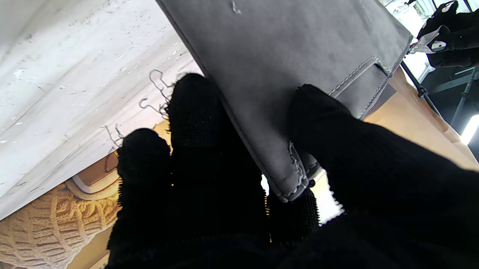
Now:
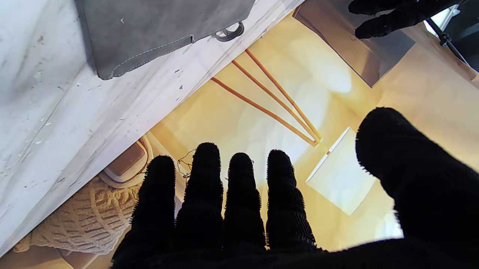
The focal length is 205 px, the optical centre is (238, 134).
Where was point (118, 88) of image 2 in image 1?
[105, 96]
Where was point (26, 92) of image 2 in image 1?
[0, 88]
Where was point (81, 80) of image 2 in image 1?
[66, 83]
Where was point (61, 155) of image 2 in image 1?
[27, 158]
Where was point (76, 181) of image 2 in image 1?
[39, 186]
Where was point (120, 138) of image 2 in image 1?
[98, 146]
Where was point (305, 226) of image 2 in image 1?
on the gripper
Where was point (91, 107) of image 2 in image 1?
[71, 111]
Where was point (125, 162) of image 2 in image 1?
[98, 171]
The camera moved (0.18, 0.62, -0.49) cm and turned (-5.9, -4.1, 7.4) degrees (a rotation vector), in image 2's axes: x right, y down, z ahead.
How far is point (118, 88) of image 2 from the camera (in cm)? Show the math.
Match in image 1: (105, 96)
Lens distortion: small
Corrected for the turn = (105, 96) rotated by (5.9, 4.1, -7.4) degrees = (118, 92)
Disparity in y = 92 - 88 = 4 px, too small to triangulate
Depth ~ 26.3 cm
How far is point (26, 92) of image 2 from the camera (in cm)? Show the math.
Match in image 1: (0, 88)
Lens distortion: too large to triangulate
Depth ~ 16.3 cm
